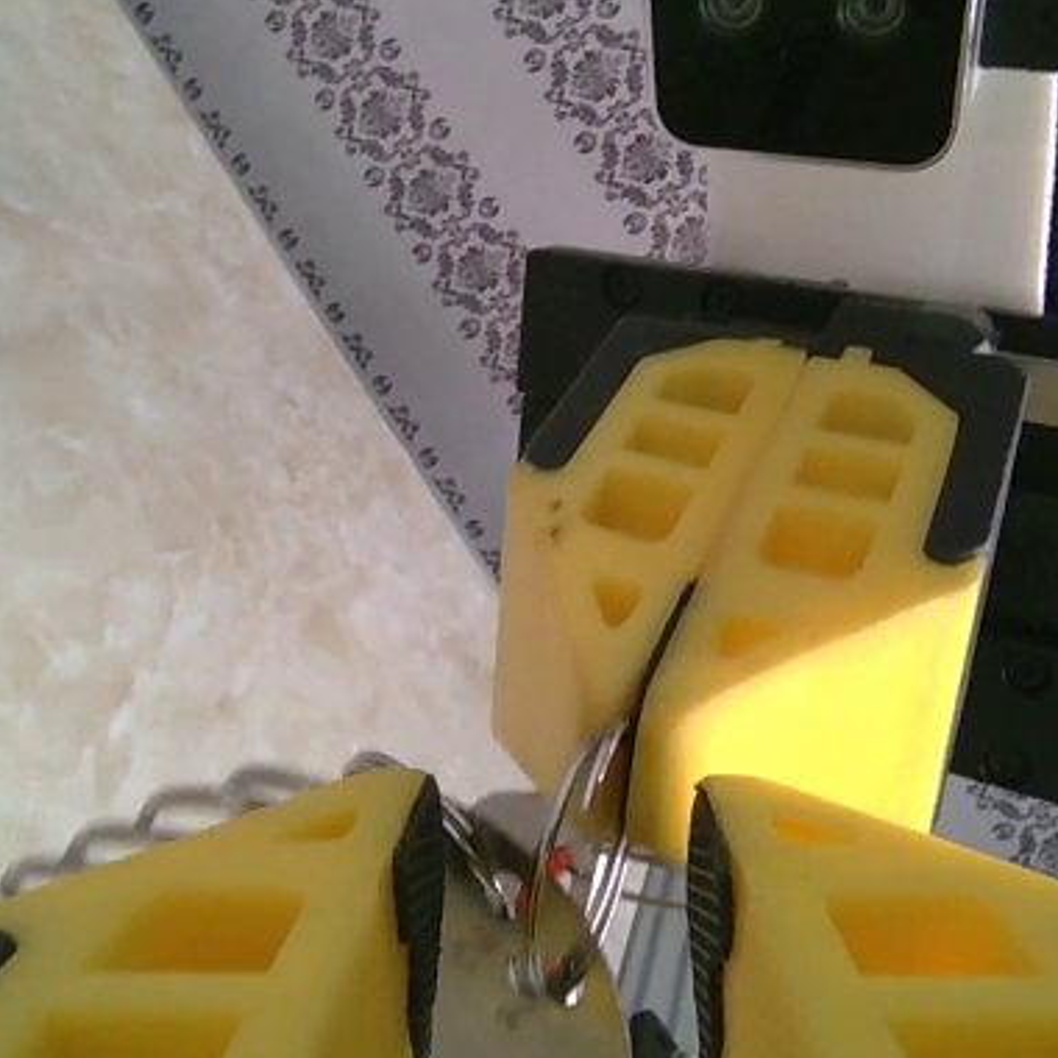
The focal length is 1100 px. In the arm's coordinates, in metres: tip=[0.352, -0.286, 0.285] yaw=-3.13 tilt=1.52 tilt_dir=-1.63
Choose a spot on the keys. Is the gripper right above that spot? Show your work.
Keys: pixel (594, 822)
Going straight down, the gripper lands at: (567, 826)
Offset right in the picture ≈ 0.004 m
Offset up in the picture ≈ 0.003 m
Picture right, in the arm's axes = (cos(yaw), sin(yaw)) = (cos(-3.13), sin(-3.13)) = (-1.000, -0.012)
Picture up, in the arm's axes = (-sin(yaw), cos(yaw)) = (0.012, -1.000)
Move = offset right · picture right + offset up · picture up = 0.004 · (-1.000, -0.012) + 0.003 · (0.012, -1.000) = (-0.004, -0.003) m
Goal = tip + move = (0.352, -0.286) + (-0.004, -0.003) = (0.348, -0.289) m
Length of the move = √((-0.004)² + (-0.003)²) = 0.005 m
Lined up (within 0.02 m)? 0.005 < 0.02, so yes
